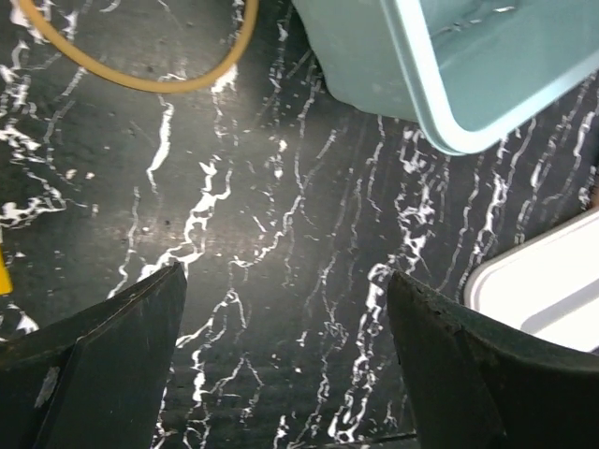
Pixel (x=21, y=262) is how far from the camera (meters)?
It's about 0.269 meters away.
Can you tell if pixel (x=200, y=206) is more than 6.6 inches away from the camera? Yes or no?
Yes.
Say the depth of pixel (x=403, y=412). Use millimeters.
Roughly 484 millimeters.
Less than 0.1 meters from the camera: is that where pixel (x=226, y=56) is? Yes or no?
No.
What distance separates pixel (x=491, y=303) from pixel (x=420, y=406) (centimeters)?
They're about 41.0 centimeters apart.
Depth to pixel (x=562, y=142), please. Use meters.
I'd estimate 0.470 meters.
